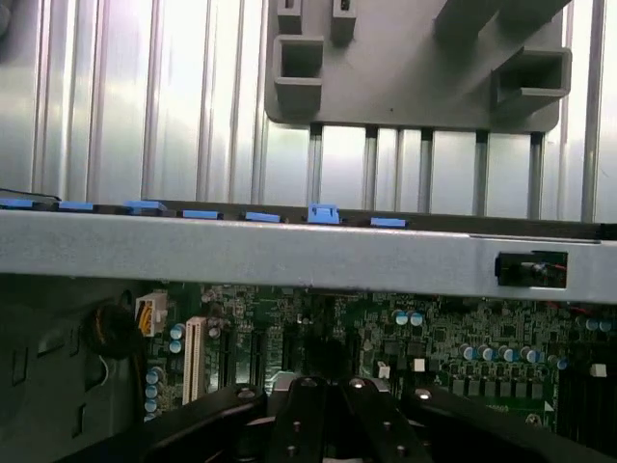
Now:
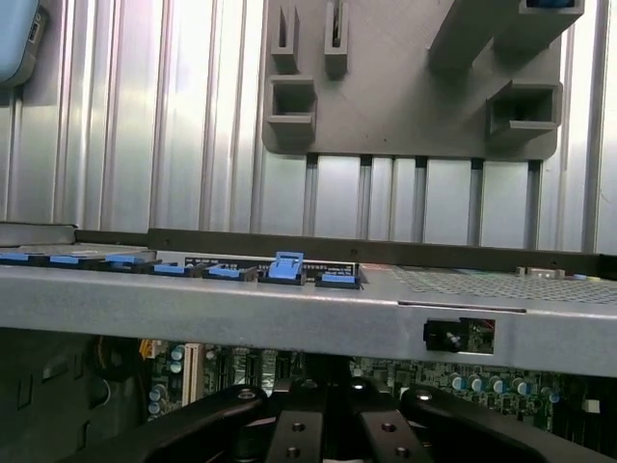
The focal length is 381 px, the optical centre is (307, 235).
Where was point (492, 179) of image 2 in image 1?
[496, 153]
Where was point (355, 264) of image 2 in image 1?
hidden
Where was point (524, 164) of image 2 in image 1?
[527, 137]
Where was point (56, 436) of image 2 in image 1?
[52, 418]
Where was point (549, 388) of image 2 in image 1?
[555, 356]
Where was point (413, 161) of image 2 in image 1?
[418, 133]
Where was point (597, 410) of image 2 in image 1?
[604, 374]
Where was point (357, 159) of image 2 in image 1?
[362, 130]
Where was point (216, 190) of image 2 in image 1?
[214, 161]
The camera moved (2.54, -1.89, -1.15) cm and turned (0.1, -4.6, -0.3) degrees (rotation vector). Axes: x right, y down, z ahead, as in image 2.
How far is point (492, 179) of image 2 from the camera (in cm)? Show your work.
Same point in image 1: (496, 153)
Lens distortion: small
Corrected for the turn = (496, 153) rotated by (-0.1, 4.6, 0.3) degrees = (536, 151)
Disparity in x = 536 − 492 = 44 px
Pixels from centre = 536 − 307 = 229 px
Depth = (focal length × move right − pixels from centre × move ahead) / disparity = (381 × 2.54 − 229 × (-1.15)) / 44 = (967.74 − (-263.35)) / 44 = 1231.09 / 44 = 28.0 cm
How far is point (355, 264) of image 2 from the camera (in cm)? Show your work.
Same point in image 1: hidden, so can't triangulate
Depth by eye ≈ 25.6 cm
